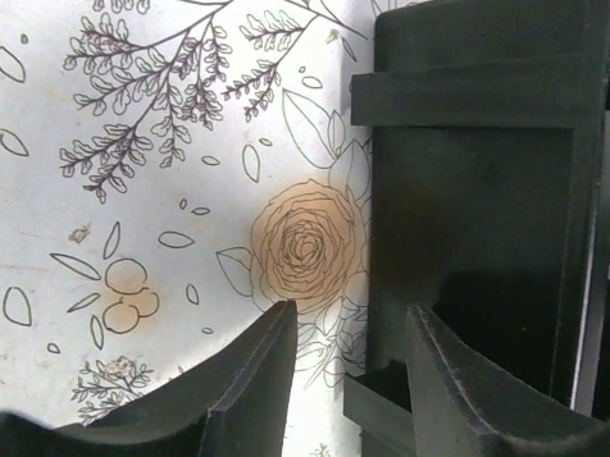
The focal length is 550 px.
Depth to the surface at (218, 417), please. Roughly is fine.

Roughly 7 cm from the viewpoint.

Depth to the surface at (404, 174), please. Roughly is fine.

Roughly 15 cm from the viewpoint.

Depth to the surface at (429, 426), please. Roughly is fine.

Roughly 10 cm from the viewpoint.

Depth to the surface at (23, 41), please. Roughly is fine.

Roughly 12 cm from the viewpoint.

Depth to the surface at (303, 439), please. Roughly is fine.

Roughly 17 cm from the viewpoint.

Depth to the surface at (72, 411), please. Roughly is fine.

Roughly 13 cm from the viewpoint.

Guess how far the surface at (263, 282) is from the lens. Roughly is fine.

The camera is 15 cm from the surface at (263, 282).

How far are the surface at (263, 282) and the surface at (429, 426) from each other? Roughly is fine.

It comes to 7 cm.

